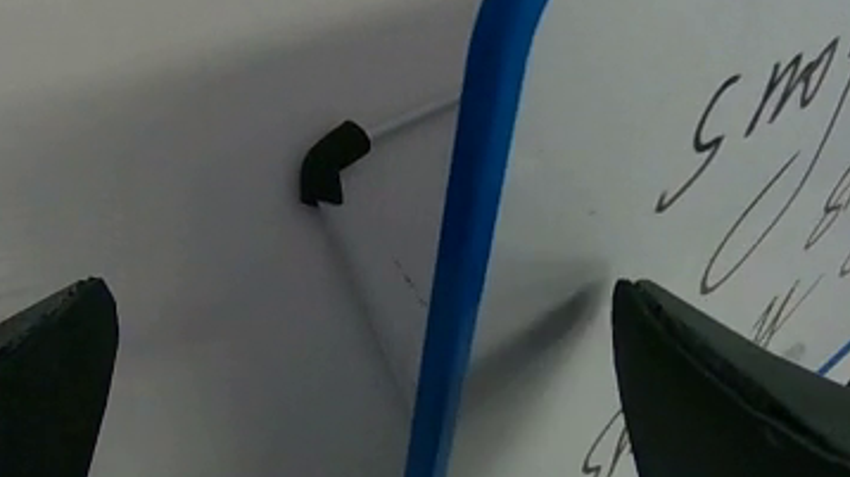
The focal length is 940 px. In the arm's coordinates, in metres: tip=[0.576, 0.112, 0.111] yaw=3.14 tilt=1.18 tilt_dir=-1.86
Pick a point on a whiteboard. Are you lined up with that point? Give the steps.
Whiteboard: pixel (763, 43)
Going straight down, the gripper lands at: (365, 305)
Error right in the picture ≈ 0.046 m
Error up in the picture ≈ 0.041 m
Picture right, in the arm's axes = (cos(yaw), sin(yaw)) = (cos(3.14), sin(3.14)) = (-1.000, 0.002)
Picture up, in the arm's axes = (-sin(yaw), cos(yaw)) = (-0.002, -1.000)
Move = error right × picture right + error up × picture up = 0.046 × (-1.000, 0.002) + 0.041 × (-0.002, -1.000) = (-0.046, -0.041) m
New position = tip + move = (0.576, 0.112) + (-0.046, -0.041) = (0.530, 0.071) m
Length of the move = √((-0.046)² + (-0.041)²) = 0.062 m
Lined up (within 0.02 m)? 0.062 ≥ 0.02, so no
